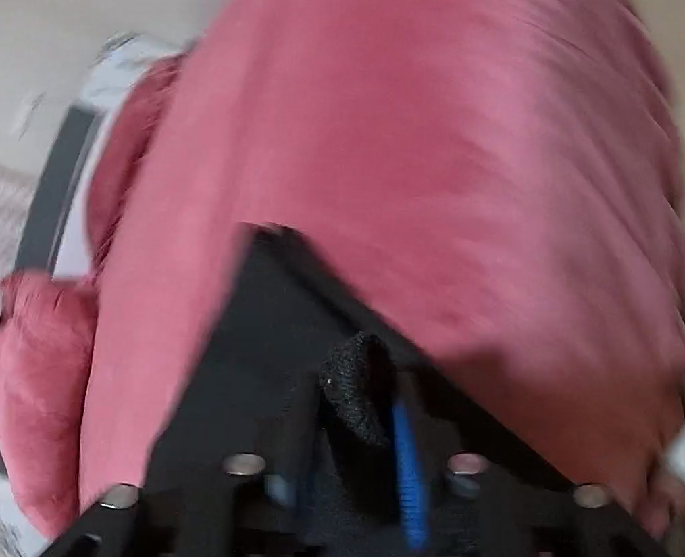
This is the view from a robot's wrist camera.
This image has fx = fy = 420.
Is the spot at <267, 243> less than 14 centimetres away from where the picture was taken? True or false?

false

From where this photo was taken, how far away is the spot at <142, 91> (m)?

about 1.093 metres

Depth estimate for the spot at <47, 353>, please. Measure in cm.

about 100.6 centimetres

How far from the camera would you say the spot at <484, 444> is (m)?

about 0.120 metres

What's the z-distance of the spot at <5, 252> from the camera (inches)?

about 58.1 inches

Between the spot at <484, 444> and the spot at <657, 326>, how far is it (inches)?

about 3.7 inches

